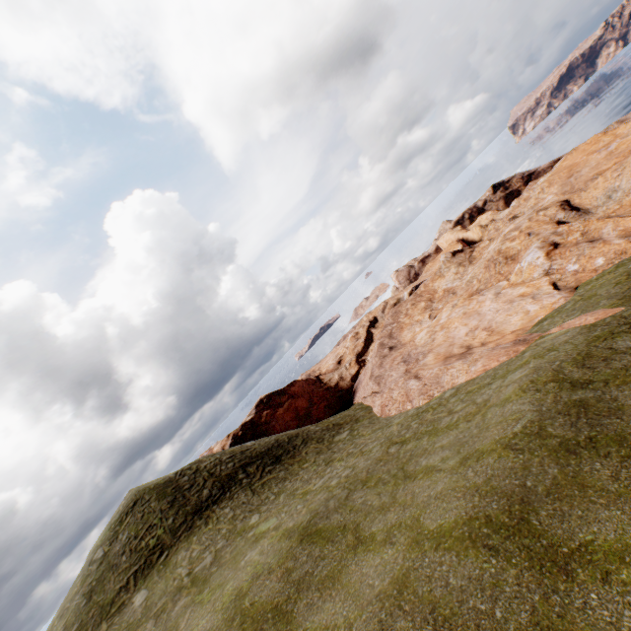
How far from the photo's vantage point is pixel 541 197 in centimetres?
3609

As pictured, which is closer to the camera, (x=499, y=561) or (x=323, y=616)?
(x=499, y=561)

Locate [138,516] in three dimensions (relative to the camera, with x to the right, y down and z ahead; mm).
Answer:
(-13051, 14795, 23266)

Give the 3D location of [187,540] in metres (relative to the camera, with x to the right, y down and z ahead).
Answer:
(-7.91, 13.96, 19.55)

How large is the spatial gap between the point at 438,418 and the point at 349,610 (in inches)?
400

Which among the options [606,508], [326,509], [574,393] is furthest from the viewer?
[326,509]

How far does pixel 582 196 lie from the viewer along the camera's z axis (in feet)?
86.7

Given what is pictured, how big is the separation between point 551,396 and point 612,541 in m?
5.19

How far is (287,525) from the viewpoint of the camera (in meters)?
14.6

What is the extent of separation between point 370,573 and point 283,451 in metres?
18.9

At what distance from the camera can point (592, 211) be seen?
2477cm

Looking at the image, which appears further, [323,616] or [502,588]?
[323,616]

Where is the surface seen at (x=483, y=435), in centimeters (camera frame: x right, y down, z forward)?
(568, 405, 1066)

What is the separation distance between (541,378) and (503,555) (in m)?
7.10

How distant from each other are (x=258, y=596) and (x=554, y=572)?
8.87 meters

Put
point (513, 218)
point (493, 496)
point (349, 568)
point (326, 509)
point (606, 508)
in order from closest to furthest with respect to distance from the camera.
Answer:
1. point (606, 508)
2. point (493, 496)
3. point (349, 568)
4. point (326, 509)
5. point (513, 218)

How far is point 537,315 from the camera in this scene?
19.4 metres

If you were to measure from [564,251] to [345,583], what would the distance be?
2416 cm

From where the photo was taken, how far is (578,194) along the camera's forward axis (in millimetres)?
26812

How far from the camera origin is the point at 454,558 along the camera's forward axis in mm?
6707

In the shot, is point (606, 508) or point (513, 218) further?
point (513, 218)

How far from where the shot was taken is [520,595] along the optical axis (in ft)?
18.0

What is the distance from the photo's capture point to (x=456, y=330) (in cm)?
2569
